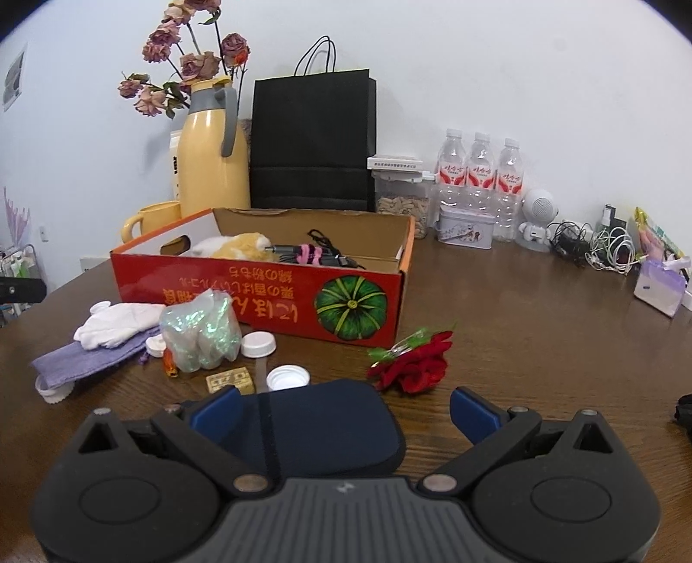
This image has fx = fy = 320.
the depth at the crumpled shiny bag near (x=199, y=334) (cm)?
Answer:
Its depth is about 20.9 centimeters.
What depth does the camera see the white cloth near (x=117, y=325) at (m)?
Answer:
0.255 meters.
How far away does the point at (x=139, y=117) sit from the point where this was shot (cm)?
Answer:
I'd estimate 69.4 centimeters.
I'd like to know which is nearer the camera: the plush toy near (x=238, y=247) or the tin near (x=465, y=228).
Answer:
The plush toy is nearer the lens.
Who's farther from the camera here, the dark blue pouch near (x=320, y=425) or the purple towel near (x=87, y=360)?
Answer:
The purple towel is further away.
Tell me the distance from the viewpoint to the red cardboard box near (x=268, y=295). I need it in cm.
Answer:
26.6 centimeters or so.
